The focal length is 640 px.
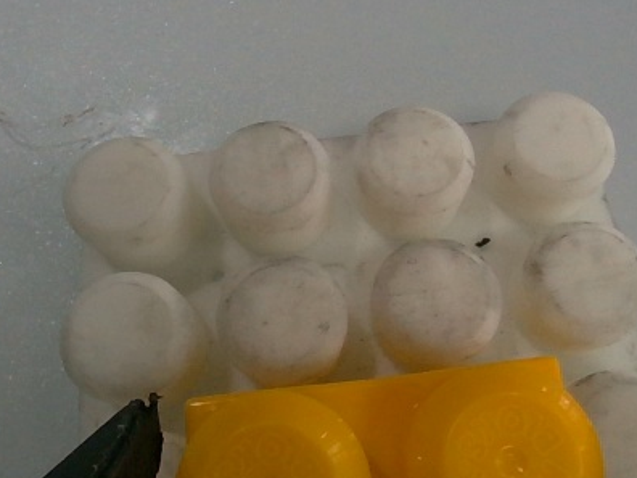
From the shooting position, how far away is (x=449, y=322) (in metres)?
0.131

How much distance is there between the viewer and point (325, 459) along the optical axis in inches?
3.51

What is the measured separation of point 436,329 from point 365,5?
10.6 cm

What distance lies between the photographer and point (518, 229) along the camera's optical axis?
0.459 ft

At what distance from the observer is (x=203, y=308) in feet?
0.452

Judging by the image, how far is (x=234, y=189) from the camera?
14.2 cm

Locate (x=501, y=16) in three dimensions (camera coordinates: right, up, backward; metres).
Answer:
(0.053, 0.065, -0.186)

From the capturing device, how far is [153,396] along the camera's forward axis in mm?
117

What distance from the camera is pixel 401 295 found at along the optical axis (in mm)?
133

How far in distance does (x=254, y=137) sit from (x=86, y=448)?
82mm

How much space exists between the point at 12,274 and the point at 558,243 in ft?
0.437

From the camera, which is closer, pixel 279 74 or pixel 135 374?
pixel 135 374

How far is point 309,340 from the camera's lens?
13.0 cm

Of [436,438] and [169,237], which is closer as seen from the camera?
[436,438]

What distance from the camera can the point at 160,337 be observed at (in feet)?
0.428

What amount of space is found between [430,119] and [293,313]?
0.177ft

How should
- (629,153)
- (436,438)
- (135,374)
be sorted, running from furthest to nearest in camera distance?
1. (629,153)
2. (135,374)
3. (436,438)

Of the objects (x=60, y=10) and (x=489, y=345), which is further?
(x=60, y=10)

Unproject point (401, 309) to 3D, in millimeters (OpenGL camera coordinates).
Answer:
(17, -15, -132)

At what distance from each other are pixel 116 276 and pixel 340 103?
7.9cm

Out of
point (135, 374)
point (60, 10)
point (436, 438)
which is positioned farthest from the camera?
point (60, 10)

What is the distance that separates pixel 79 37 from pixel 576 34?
0.144m

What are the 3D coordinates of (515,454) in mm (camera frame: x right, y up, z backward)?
(28, -30, -88)
